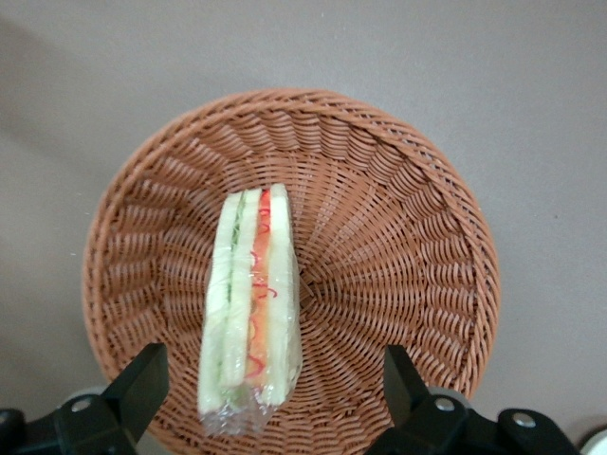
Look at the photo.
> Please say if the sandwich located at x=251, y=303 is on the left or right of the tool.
Left
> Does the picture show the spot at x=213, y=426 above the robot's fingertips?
Nope
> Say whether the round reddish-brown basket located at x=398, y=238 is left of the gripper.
Nope
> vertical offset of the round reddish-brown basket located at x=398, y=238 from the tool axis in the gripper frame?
Up 0.027 meters
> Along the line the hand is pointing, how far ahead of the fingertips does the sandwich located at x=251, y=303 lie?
Roughly 0.051 meters
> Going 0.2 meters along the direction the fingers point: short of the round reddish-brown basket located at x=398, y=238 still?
Nope
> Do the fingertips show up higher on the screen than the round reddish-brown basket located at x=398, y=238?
Nope
